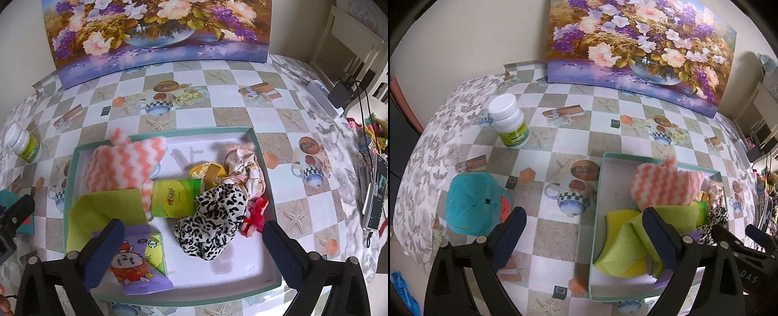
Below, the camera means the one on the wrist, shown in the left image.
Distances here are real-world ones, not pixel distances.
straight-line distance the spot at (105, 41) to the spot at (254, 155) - 0.417 m
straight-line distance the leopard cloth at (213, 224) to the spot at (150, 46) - 0.398 m
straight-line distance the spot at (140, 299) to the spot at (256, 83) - 0.442 m
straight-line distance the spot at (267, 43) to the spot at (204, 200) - 0.428 m
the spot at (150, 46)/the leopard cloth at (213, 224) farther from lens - the spot at (150, 46)
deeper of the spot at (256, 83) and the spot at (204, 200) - the spot at (256, 83)
